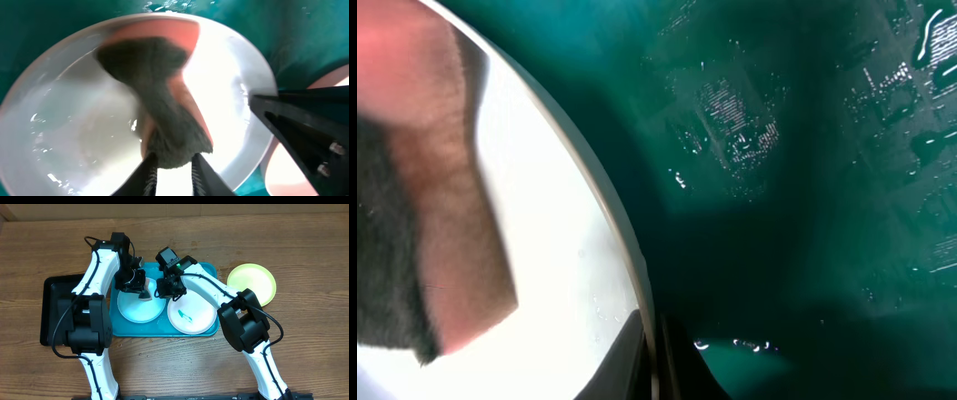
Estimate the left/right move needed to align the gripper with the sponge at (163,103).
0.7 centimeters to the left
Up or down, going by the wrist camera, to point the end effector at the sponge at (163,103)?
Up
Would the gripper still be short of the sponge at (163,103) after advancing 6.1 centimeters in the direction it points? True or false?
False
